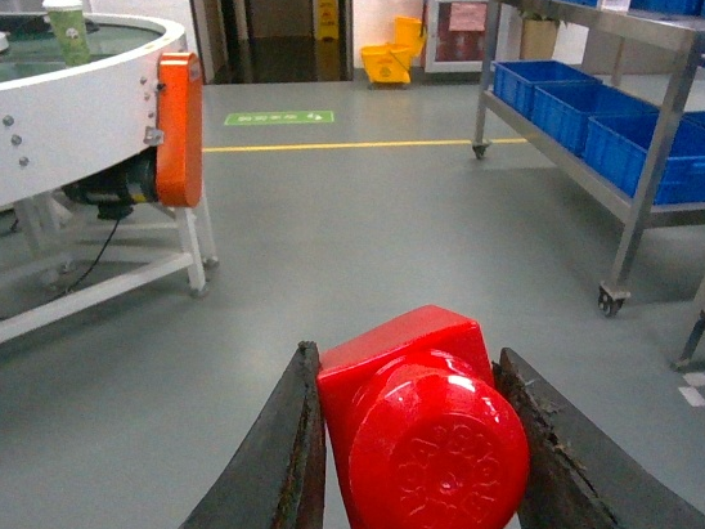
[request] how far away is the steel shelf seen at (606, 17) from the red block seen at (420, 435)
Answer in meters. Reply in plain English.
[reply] Just about 1.98 m.
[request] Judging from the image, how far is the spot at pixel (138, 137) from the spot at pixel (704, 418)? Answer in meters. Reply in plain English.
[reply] Straight line: 1.71 m.
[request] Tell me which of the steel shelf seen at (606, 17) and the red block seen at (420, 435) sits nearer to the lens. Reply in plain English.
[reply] the red block
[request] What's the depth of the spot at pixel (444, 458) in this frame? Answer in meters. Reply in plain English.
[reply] Maybe 0.07 m.
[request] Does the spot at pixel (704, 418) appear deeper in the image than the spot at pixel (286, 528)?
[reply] yes
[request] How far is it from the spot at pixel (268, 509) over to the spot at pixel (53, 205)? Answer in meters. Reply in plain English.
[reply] It's about 2.16 m.
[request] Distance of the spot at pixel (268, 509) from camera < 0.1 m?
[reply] yes
